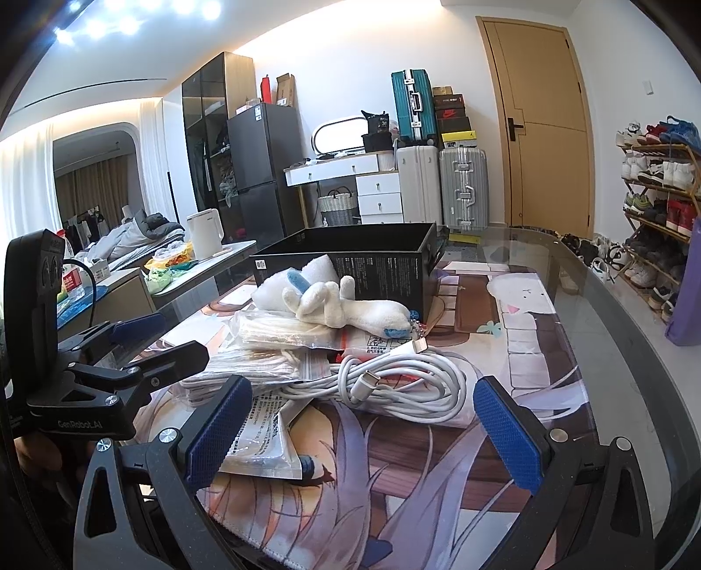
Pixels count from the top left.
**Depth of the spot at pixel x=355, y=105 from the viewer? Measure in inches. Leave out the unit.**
77.8

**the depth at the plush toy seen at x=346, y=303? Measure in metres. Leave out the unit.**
0.192

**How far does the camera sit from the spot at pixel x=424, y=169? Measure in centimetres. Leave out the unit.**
172.2

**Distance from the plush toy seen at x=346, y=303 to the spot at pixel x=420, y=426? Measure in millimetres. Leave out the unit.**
98

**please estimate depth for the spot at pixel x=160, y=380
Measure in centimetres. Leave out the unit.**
10.6

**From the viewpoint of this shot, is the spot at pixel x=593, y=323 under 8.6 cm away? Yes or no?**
no

